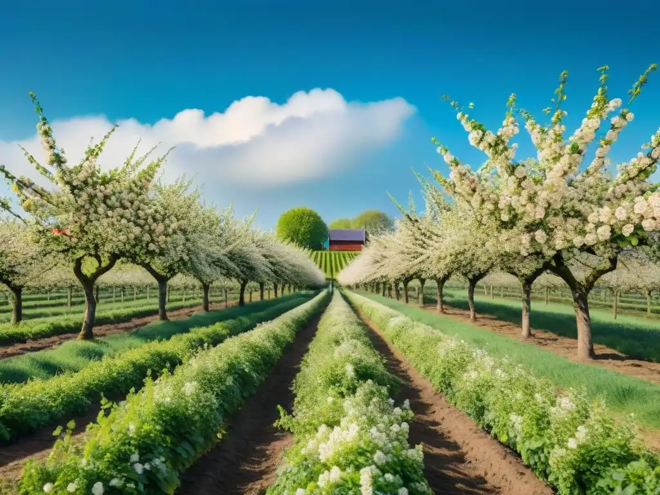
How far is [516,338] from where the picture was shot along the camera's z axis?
23703 mm

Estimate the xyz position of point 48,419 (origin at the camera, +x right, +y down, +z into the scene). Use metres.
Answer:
(-6.61, 4.04, 10.16)

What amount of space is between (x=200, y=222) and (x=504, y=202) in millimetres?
19934

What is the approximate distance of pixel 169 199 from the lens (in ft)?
83.3

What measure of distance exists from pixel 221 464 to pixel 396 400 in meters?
5.88

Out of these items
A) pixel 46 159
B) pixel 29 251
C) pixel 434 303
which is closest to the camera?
pixel 46 159

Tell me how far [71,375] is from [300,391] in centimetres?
744

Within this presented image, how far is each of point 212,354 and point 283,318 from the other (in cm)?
1369

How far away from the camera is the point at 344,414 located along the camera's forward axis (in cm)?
801

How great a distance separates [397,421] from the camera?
26.2 feet

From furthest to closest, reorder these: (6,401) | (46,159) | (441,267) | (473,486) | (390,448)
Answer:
(441,267), (46,159), (6,401), (473,486), (390,448)

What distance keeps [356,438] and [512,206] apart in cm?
1200

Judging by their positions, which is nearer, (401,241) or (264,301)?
(401,241)

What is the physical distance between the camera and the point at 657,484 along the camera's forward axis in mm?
5219

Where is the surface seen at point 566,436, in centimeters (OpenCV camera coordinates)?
(370, 296, 680)

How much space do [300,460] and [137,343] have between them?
15.8 meters

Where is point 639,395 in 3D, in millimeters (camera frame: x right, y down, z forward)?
(7299, 3486, 10227)

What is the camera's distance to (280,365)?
60.2ft

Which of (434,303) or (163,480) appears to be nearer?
(163,480)

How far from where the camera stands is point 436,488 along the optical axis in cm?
732

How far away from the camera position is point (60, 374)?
1405 cm

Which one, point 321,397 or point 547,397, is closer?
point 547,397

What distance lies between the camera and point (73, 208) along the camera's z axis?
19.9m
